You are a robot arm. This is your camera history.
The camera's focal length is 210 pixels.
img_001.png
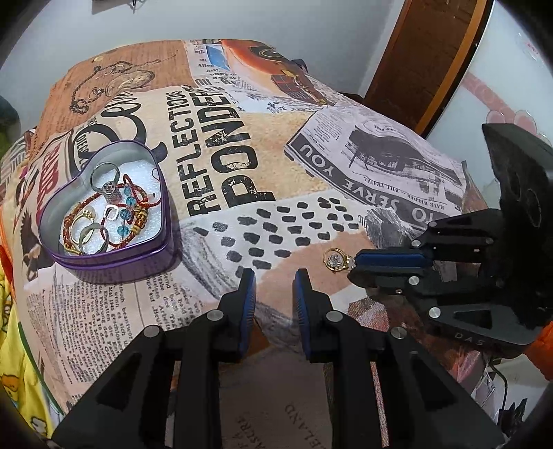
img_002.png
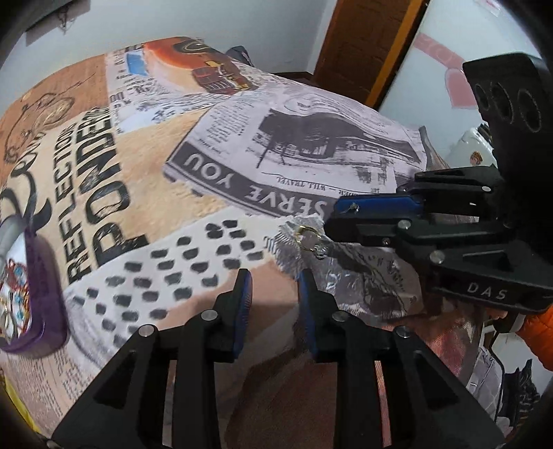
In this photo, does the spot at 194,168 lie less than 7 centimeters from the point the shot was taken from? No
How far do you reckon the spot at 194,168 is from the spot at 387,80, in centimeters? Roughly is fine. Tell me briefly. Roughly 112 centimeters in a straight line.
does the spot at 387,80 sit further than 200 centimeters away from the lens No
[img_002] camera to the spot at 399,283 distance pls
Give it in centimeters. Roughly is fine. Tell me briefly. About 13 centimeters.
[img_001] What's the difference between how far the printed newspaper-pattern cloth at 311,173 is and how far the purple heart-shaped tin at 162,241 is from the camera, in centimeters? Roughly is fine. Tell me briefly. The printed newspaper-pattern cloth at 311,173 is farther by 10 centimeters.
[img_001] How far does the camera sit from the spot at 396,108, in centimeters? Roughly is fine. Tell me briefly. Somewhere near 151 centimeters.
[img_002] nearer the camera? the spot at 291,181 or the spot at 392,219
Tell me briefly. The nearer one is the spot at 392,219.
